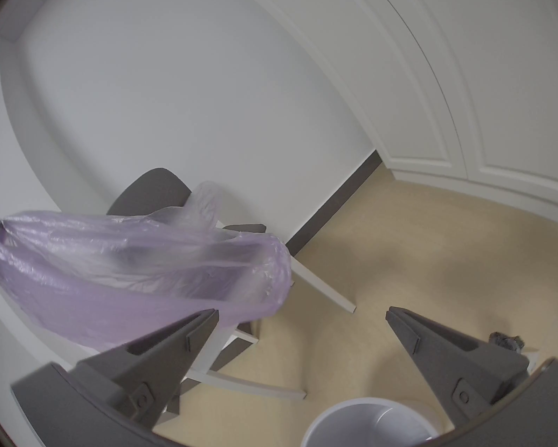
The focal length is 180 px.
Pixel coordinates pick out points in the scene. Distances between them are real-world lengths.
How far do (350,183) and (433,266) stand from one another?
649 millimetres

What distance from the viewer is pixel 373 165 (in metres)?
0.959

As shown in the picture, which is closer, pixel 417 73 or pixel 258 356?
pixel 417 73

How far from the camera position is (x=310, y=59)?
702 millimetres

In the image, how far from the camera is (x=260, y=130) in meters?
0.781

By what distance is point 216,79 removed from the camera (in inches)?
26.13

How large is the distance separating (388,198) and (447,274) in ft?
1.513

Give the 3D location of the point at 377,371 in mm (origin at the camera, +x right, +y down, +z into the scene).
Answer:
(251, 401, 357)

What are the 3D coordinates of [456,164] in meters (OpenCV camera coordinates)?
(0.552, -0.187, 0.390)

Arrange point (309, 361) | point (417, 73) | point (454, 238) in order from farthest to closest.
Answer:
point (309, 361) > point (454, 238) > point (417, 73)

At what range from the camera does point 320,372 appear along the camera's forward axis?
1.546 feet

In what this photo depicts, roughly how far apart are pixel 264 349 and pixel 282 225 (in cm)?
60.0

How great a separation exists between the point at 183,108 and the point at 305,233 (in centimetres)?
86.0

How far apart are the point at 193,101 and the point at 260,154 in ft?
1.278

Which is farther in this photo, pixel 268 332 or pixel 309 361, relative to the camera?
pixel 268 332

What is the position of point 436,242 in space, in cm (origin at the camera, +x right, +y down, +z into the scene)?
(50.4, 6.5, 45.5)

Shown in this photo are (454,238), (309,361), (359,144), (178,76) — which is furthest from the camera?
(359,144)

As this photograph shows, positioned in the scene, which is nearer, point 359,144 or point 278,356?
point 278,356

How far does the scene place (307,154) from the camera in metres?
0.862

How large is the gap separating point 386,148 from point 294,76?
1.823ft

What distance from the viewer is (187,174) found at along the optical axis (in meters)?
0.771

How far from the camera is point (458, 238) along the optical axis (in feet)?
1.310

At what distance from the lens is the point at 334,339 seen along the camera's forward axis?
1.709ft
